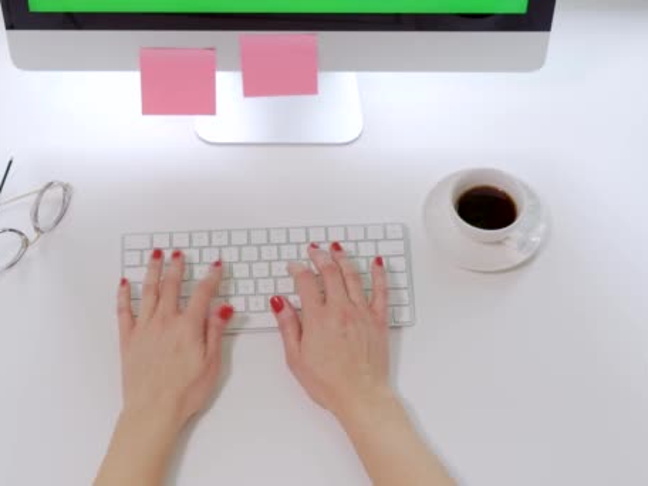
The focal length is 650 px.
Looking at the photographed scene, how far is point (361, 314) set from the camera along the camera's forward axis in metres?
0.67

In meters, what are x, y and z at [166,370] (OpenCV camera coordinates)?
(-0.15, 0.12, 0.63)

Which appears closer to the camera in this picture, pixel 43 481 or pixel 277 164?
pixel 43 481

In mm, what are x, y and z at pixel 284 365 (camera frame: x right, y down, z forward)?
(-40, 125, 659)

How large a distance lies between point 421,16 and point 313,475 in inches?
17.8

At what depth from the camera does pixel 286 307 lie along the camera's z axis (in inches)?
26.2

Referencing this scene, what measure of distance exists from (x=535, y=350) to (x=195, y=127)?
45cm

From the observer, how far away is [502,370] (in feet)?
2.19

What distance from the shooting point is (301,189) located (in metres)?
0.74

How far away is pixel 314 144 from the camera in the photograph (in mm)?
766

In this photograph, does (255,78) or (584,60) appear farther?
(584,60)

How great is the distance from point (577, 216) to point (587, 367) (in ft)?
0.56

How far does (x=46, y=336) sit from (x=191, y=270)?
0.53ft

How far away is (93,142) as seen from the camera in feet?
2.47

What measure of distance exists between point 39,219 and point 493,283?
50 cm

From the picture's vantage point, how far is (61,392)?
0.64m

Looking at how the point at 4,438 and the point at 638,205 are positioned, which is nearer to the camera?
the point at 4,438

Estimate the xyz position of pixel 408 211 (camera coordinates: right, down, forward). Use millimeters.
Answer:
(95, -36, 739)

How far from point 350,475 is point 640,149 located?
0.50m

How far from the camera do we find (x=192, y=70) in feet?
2.14

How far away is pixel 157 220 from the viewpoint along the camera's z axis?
72cm
